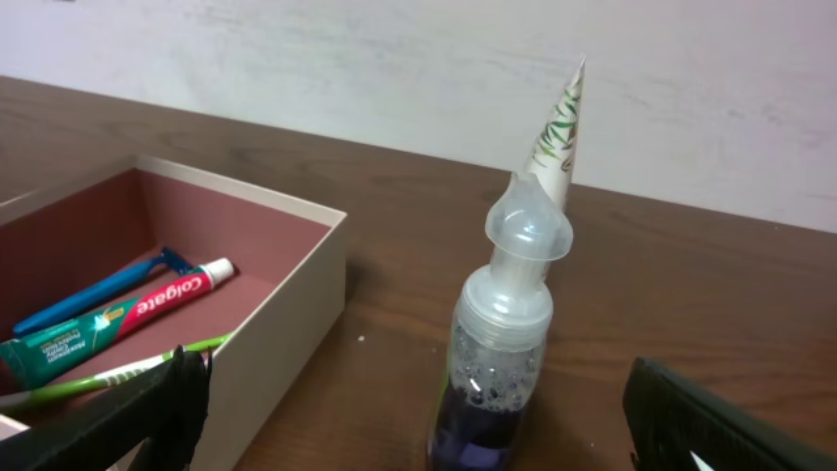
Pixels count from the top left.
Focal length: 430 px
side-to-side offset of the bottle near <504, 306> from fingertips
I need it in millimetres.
right by 35
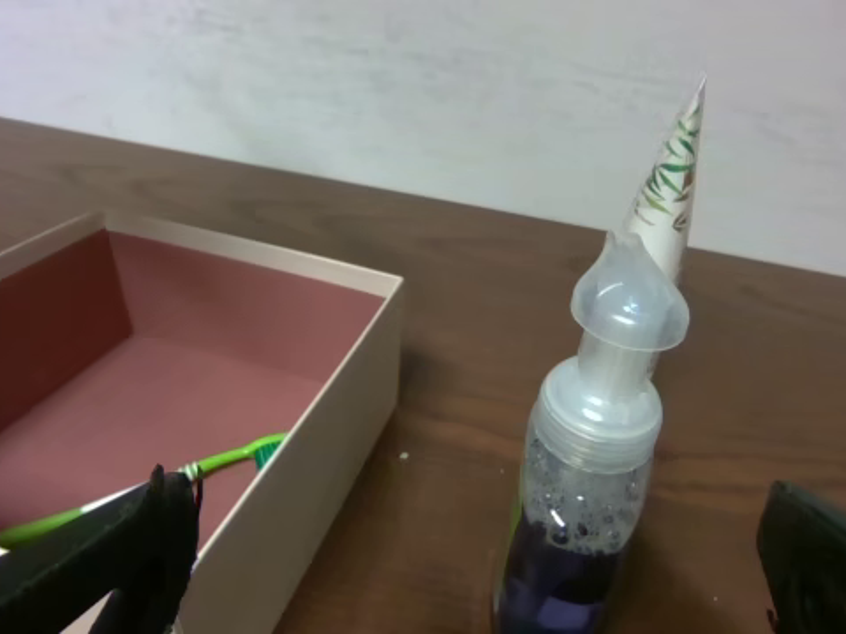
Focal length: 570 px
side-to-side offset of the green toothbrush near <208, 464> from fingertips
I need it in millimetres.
left by 140
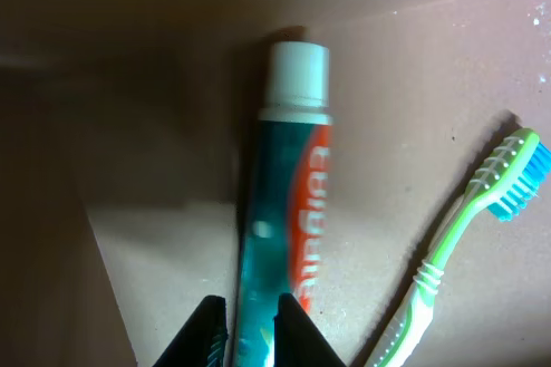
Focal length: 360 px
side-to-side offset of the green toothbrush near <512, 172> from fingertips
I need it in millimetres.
right by 94
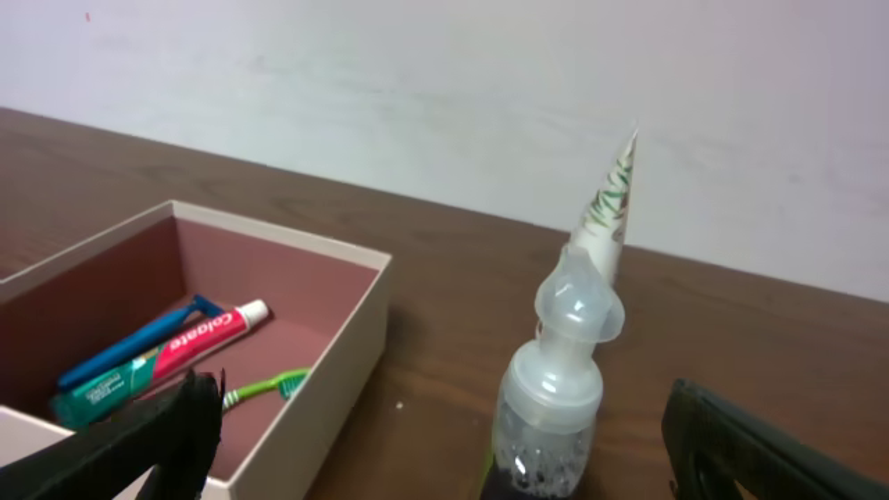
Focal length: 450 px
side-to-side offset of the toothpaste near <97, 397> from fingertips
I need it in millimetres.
left by 218
